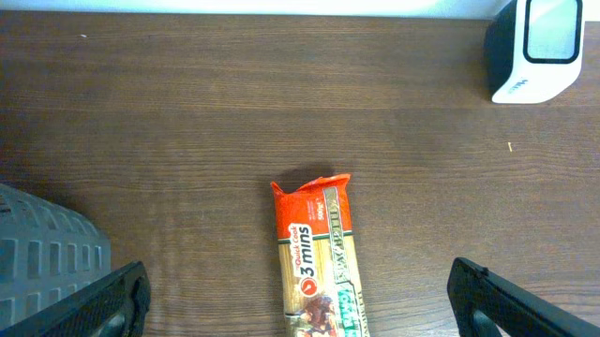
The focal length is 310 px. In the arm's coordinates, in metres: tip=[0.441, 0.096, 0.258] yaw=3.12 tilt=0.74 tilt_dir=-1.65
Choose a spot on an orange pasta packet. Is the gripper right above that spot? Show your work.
Orange pasta packet: pixel (314, 257)
Going straight down, the gripper lands at: (286, 262)
Gap right in the picture ≈ 0.029 m
Gap up in the picture ≈ 0.005 m
Picture right, in the arm's axes = (cos(yaw), sin(yaw)) = (cos(3.12), sin(3.12)) = (-1.000, 0.022)
Picture up, in the arm's axes = (-sin(yaw), cos(yaw)) = (-0.022, -1.000)
Move = gap right * picture right + gap up * picture up = 0.029 * (-1.000, 0.022) + 0.005 * (-0.022, -1.000) = (-0.029, -0.004) m
New position = tip + move = (0.441, 0.096) + (-0.029, -0.004) = (0.412, 0.092) m
Distance to move = sqrt((-0.029)^2 + (-0.004)^2) = 0.029 m
Lined up (within 0.02 m)? 0.029 >= 0.02, so no
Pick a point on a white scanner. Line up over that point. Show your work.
White scanner: pixel (532, 42)
Going straight down, the gripper lands at: (286, 262)
Gap right in the picture ≈ 0.296 m
Gap up in the picture ≈ 0.262 m
Picture right, in the arm's axes = (cos(yaw), sin(yaw)) = (cos(3.12), sin(3.12)) = (-1.000, 0.022)
Picture up, in the arm's axes = (-sin(yaw), cos(yaw)) = (-0.022, -1.000)
Move = gap right * picture right + gap up * picture up = 0.296 * (-1.000, 0.022) + 0.262 * (-0.022, -1.000) = (-0.302, -0.255) m
New position = tip + move = (0.441, 0.096) + (-0.302, -0.255) = (0.139, -0.159) m
Distance to move = sqrt((-0.302)^2 + (-0.255)^2) = 0.395 m
Lined up already (within 0.02 m)? 0.395 >= 0.02, so no
